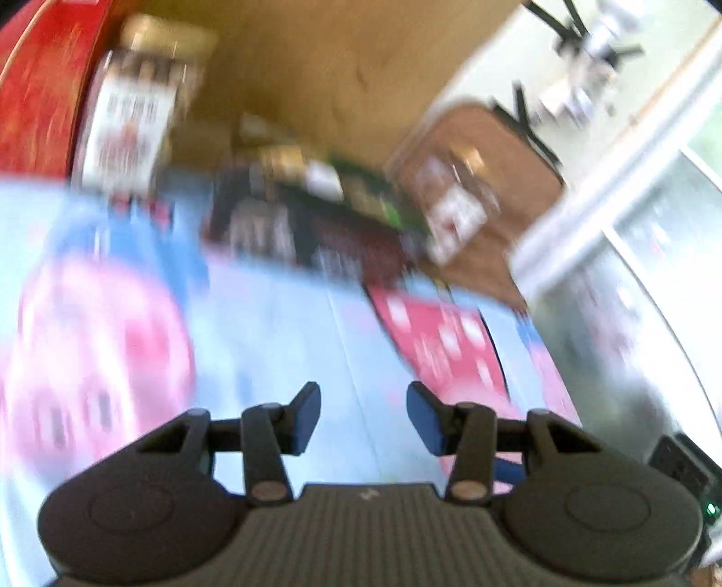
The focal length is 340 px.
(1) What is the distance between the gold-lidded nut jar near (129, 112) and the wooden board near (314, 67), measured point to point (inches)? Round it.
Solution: About 9in.
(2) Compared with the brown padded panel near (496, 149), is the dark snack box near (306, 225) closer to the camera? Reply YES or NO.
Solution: YES
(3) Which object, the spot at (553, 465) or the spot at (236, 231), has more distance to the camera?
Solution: Looks like the spot at (236, 231).
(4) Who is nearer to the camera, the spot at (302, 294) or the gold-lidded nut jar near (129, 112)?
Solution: The closer one is the gold-lidded nut jar near (129, 112).
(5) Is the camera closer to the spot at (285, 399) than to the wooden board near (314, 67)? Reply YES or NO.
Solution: YES
